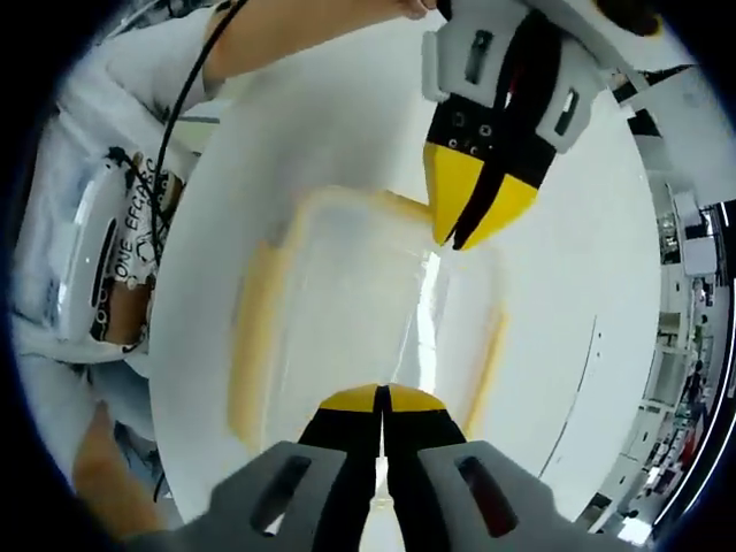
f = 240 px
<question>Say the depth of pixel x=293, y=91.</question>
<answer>20.0 cm.</answer>
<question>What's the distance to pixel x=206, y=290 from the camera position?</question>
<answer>17.5 cm.</answer>
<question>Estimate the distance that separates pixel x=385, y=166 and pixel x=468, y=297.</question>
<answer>15.0 cm.</answer>
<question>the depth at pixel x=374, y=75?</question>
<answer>22.1 cm.</answer>
